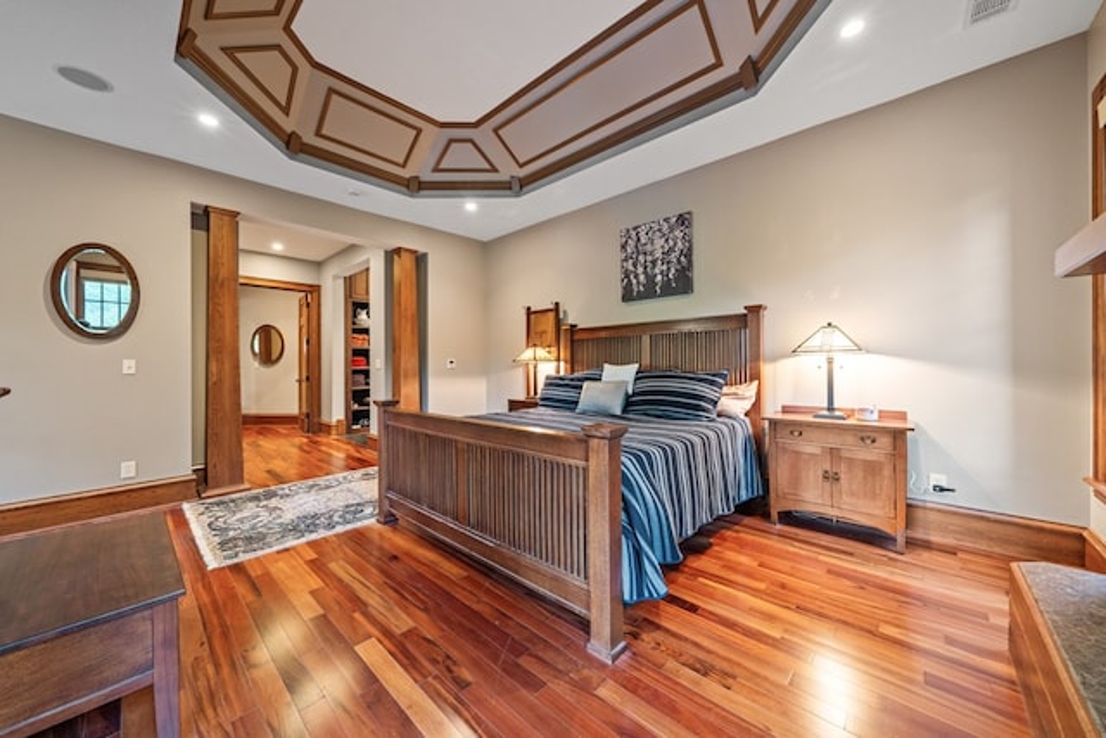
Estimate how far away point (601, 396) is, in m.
3.338
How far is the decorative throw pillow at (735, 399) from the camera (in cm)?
317.2
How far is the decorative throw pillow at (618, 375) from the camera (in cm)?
369.7
